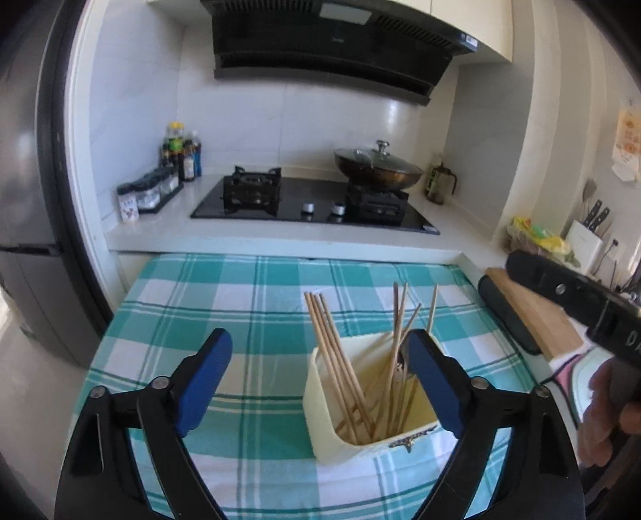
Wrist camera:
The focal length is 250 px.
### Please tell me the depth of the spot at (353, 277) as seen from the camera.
573 mm

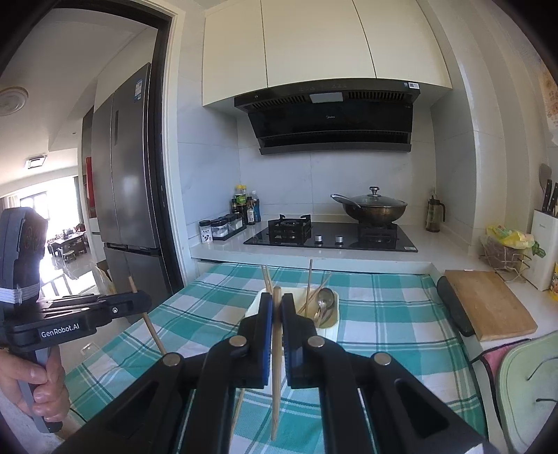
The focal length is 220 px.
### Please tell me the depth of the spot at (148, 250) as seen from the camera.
1039 mm

